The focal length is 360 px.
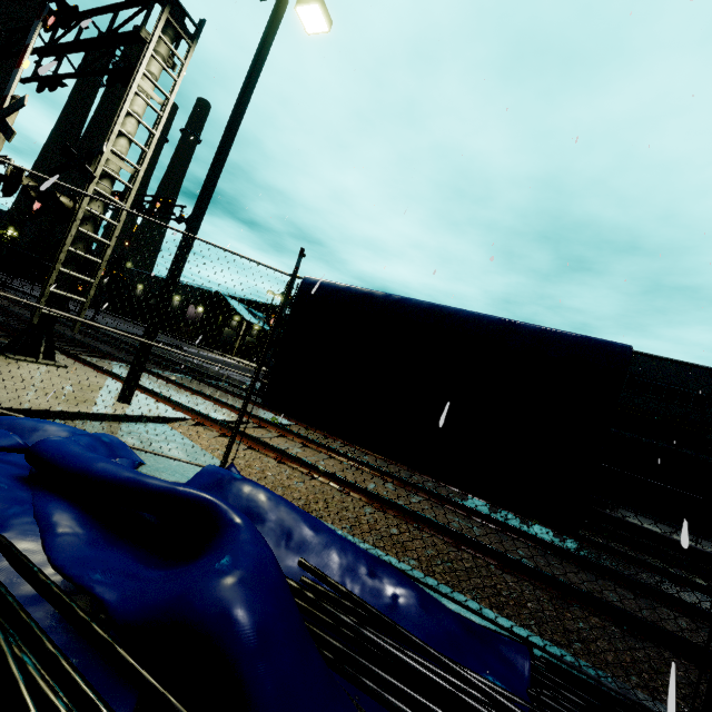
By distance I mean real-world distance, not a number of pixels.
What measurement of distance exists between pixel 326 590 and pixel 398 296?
3247 mm

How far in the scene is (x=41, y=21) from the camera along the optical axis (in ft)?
25.7

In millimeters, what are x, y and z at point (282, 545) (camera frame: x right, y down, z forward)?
(-727, 1865, 3500)

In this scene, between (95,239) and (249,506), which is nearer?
(249,506)

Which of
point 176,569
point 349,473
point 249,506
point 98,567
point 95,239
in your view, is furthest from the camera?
point 95,239

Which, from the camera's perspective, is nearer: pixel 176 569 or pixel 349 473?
pixel 176 569

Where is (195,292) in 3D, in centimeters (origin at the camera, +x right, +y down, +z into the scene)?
(-2407, -958, 5331)

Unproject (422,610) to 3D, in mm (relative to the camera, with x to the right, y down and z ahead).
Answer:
(605, 2322, 3252)

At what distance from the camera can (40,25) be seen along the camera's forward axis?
310 inches

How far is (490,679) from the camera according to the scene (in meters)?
2.74

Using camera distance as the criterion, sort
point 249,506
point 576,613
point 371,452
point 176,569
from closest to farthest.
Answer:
point 176,569, point 249,506, point 576,613, point 371,452

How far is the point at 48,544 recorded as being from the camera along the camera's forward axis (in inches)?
98.7

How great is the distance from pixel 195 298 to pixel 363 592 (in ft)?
185

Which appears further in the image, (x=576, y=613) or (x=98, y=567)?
(x=576, y=613)

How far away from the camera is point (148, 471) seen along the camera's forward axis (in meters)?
4.65

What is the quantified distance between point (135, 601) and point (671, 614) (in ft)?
25.0

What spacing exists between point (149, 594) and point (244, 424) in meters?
7.23

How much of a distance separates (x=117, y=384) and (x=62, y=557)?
22.9 feet

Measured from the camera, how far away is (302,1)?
8258 mm

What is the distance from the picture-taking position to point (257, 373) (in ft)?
16.7

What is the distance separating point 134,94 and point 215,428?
785 cm

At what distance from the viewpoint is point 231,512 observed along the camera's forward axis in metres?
2.95

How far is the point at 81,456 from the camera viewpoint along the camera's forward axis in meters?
3.19
